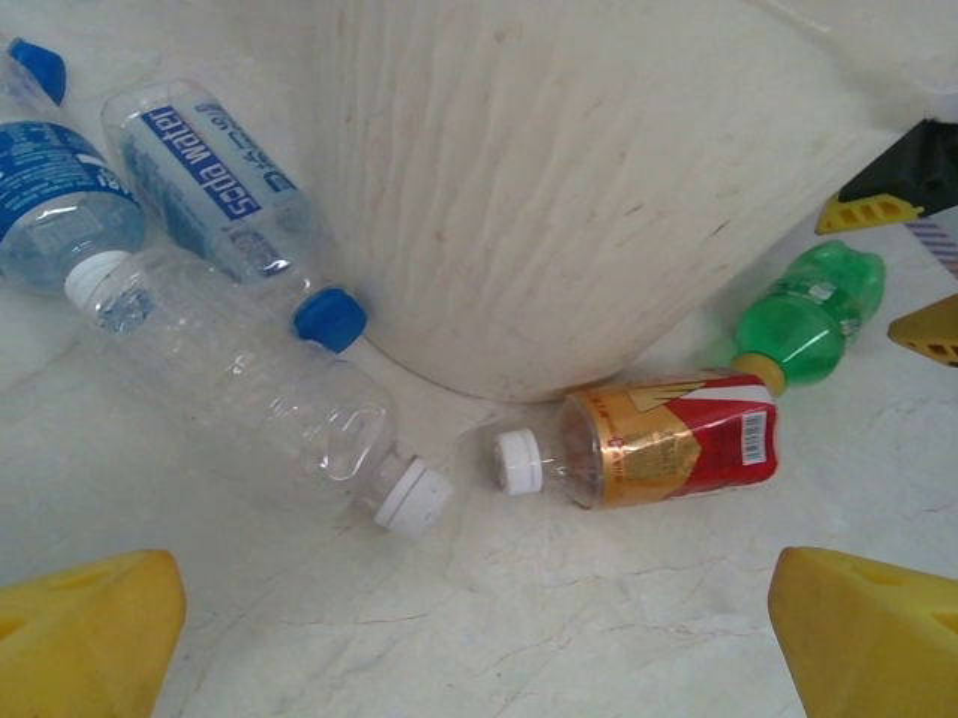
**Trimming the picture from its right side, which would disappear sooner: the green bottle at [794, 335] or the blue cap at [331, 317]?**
the green bottle

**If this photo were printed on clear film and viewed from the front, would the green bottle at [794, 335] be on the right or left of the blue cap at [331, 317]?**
right

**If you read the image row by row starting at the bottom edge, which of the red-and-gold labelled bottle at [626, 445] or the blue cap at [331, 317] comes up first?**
the red-and-gold labelled bottle

